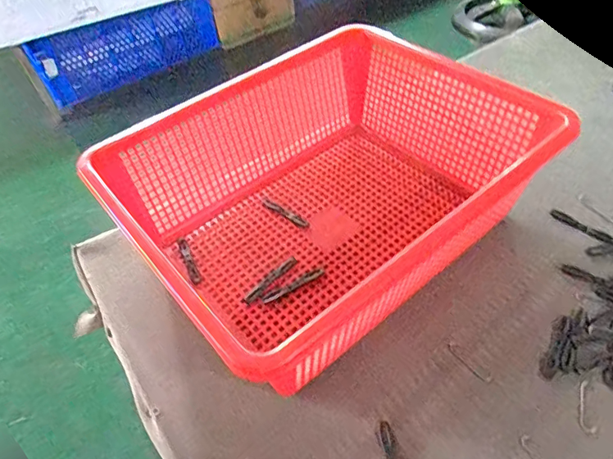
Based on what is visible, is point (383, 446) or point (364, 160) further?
point (364, 160)

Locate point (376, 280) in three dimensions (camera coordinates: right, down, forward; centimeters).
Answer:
(4.8, 3.5, 31.9)

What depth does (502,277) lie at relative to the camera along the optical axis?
0.465 metres

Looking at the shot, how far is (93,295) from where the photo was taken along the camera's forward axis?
1.617 ft

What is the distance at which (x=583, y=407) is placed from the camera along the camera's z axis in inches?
14.70

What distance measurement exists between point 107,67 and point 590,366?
2747 millimetres

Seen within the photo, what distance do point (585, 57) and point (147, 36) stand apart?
2.335 metres

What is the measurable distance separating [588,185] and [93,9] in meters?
2.396

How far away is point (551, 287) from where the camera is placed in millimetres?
455

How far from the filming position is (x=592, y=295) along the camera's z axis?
0.444 m

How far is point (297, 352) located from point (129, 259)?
0.282 meters

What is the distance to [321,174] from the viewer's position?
591mm

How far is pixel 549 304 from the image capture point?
440mm

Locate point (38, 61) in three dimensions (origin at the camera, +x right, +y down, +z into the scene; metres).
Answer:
(-1.314, -0.823, 2.295)

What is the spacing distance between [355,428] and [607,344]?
232mm

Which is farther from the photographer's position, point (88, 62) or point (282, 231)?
point (88, 62)

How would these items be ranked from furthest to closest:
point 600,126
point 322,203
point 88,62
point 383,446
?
point 88,62 > point 600,126 > point 322,203 > point 383,446

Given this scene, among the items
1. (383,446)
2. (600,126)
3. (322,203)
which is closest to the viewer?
(383,446)

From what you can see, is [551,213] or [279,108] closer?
[551,213]

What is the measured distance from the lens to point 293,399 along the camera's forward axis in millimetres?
396

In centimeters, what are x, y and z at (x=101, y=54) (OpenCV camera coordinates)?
(-106.9, -91.1, 243.5)

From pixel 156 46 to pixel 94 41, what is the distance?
16.10 inches

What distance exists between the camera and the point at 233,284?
1.595 feet
